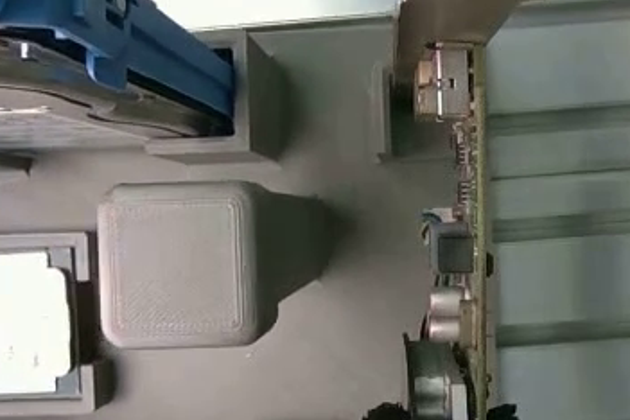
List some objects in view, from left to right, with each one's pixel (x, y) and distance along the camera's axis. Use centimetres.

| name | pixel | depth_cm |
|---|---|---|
| gray plastic block | [182, 264] | 12.0 |
| gray plastic block | [261, 124] | 23.5 |
| gray plastic block | [395, 131] | 24.8 |

